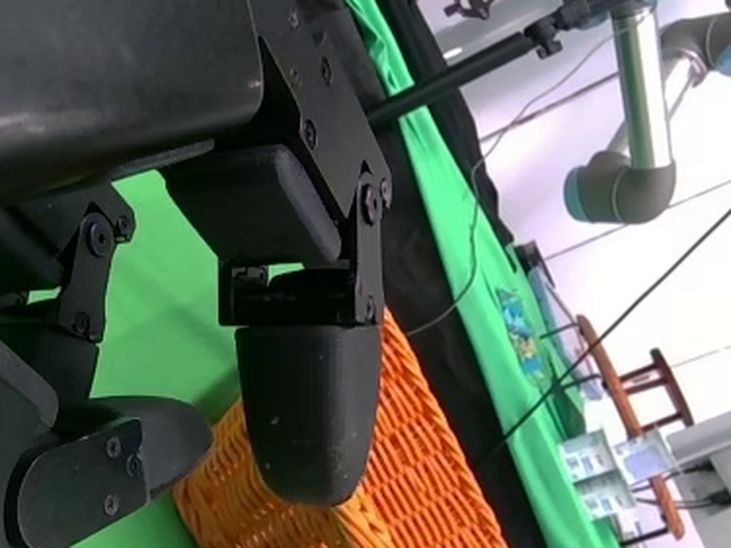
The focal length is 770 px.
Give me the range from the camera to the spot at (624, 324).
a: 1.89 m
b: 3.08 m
a: 1.89 m
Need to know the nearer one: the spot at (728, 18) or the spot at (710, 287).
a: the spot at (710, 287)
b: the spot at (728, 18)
b: the spot at (728, 18)
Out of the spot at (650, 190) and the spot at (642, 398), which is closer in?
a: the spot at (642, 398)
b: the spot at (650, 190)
a: the spot at (642, 398)
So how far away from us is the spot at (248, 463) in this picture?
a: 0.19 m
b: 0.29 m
b: 0.29 m
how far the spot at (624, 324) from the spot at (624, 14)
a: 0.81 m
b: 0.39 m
a: 0.81 m
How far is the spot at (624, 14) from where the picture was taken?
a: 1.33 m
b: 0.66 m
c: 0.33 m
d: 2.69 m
a: 1.33 m
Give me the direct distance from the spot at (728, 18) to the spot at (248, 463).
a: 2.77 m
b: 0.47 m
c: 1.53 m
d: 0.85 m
c: 1.53 m
